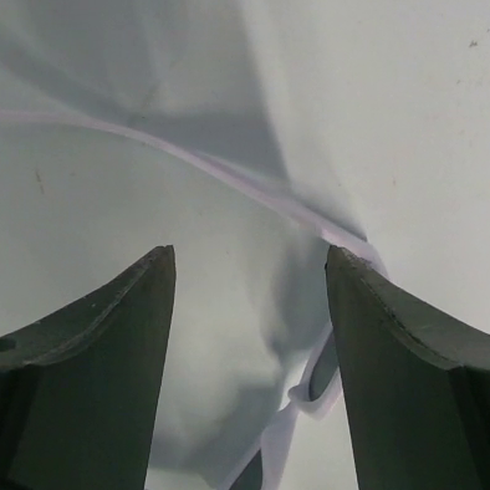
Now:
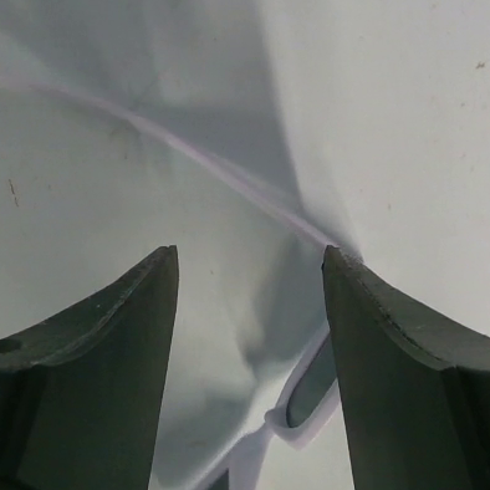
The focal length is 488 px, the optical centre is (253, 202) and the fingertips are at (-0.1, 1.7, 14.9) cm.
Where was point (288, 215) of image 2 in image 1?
[289, 207]
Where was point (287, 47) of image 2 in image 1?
[282, 41]
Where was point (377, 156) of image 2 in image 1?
[376, 138]
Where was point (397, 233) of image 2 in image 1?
[400, 212]
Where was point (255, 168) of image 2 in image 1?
[256, 161]
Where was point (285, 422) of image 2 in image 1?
[307, 396]
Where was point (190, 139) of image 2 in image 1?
[188, 146]
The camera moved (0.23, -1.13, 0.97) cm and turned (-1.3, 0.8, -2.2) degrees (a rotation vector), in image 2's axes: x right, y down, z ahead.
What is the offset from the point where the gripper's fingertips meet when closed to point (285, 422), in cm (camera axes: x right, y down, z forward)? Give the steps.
Same point in image 1: (307, 396)
Lens distortion: small
Without the rotation = (307, 396) rotated by (1.3, -0.8, 2.2) degrees = (292, 385)
Parallax in y = 385 - 422 = -37 px
Pixels from centre = 385 - 202 = 183 px
Depth = (focal length · move down - pixels from centre · move ahead) / parallax = (488 · (-1.13) - 183 · 0.97) / (-37) = (-551.44 - 177.51) / (-37) = -728.95 / (-37) = 19.7 cm
Right of the camera = (x - centre x) · depth / focal length = (285 - 253) · 19.7 / 488 = 1.3 cm
Down from the camera = (y - centre y) · depth / focal length = (422 - 202) · 19.7 / 488 = 8.9 cm
From the fingertips = (right, down, depth) - fingertips = (1.3, 8.9, 19.7) - (-0.1, 1.7, 14.9) = (1.4, 7.2, 4.8) cm
Between the fingers? no
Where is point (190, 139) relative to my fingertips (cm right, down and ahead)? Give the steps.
Same point in image 1: (188, 146)
Lens distortion: small
Without the rotation = (188, 146) rotated by (1.3, -0.8, 2.2) degrees = (183, 132)
Parallax in x = 183 - 190 = -7 px, too small to triangulate
Depth ≈ 15.6 cm
Right of the camera = (x - centre x) · depth / focal length = (190 - 253) · 15.6 / 488 = -2.0 cm
Down from the camera = (y - centre y) · depth / focal length = (139 - 202) · 15.6 / 488 = -2.0 cm
From the fingertips = (right, down, depth) - fingertips = (-2.0, -2.0, 15.6) - (-0.1, 1.7, 14.9) = (-1.9, -3.7, 0.7) cm
Between the fingers? no
